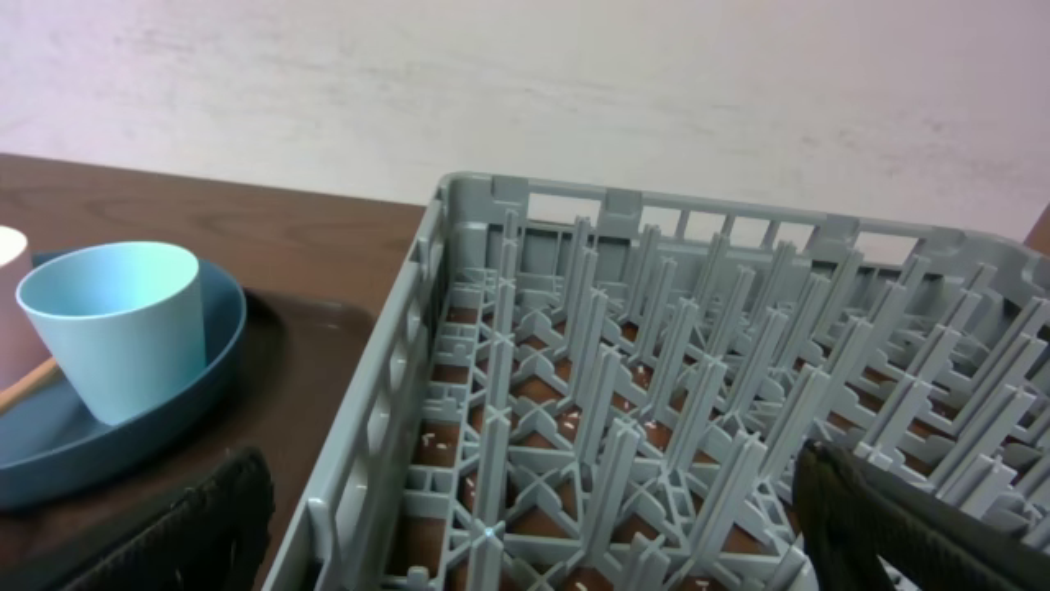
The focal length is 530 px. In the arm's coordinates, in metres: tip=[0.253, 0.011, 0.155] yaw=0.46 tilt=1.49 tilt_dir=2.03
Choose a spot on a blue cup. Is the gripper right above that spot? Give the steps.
Blue cup: at (120, 329)
Spot straight below the gripper: below the picture
Offset right in the picture ≈ -0.181 m
Offset up in the picture ≈ 0.139 m
Picture right, in the arm's axes = (cos(yaw), sin(yaw)) = (cos(0.46), sin(0.46)) = (0.896, 0.444)
Picture up, in the arm's axes = (-sin(yaw), cos(yaw)) = (-0.444, 0.896)
Move = offset right · picture right + offset up · picture up = -0.181 · (0.896, 0.444) + 0.139 · (-0.444, 0.896) = (-0.224, 0.044) m
New position = tip + move = (0.253, 0.011) + (-0.224, 0.044) = (0.029, 0.055) m
Length of the move = √((-0.224)² + 0.044²) = 0.228 m
Lined up (within 0.02 m)? 0.228 ≥ 0.02, so no
